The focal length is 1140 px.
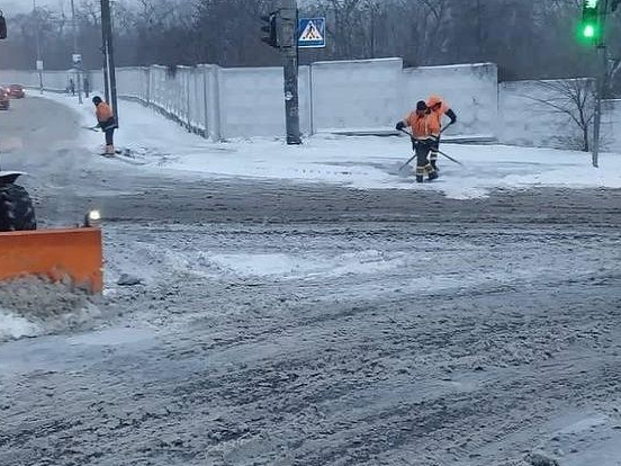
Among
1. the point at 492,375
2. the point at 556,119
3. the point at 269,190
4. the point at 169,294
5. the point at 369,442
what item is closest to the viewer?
the point at 369,442

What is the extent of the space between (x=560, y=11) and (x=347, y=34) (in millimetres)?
12718

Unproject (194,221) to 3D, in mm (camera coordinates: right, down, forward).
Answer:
(-1760, -177, 17111)

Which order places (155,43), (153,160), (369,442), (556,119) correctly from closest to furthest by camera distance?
(369,442) < (153,160) < (556,119) < (155,43)

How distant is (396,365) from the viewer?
8872 millimetres

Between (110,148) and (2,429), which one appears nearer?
(2,429)

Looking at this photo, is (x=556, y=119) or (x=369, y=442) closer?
(x=369, y=442)

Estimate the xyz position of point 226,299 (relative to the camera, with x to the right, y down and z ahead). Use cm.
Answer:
(-84, 67, 1137)

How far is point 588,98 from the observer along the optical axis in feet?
105

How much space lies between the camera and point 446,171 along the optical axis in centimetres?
2480

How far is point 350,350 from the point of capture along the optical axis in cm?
931

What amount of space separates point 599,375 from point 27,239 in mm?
5084

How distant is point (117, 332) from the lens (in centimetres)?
982

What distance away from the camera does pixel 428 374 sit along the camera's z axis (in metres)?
8.61

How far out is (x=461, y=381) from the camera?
8444 millimetres

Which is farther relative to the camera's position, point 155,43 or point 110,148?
point 155,43

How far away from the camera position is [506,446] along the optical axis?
6.92 meters

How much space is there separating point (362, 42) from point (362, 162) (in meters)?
32.8

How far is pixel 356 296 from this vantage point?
11.6 meters

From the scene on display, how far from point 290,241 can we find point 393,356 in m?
6.16

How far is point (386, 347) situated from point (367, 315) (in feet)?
4.06

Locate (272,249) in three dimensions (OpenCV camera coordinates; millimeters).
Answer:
(-486, 211, 14578)

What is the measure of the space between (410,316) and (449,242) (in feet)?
15.4
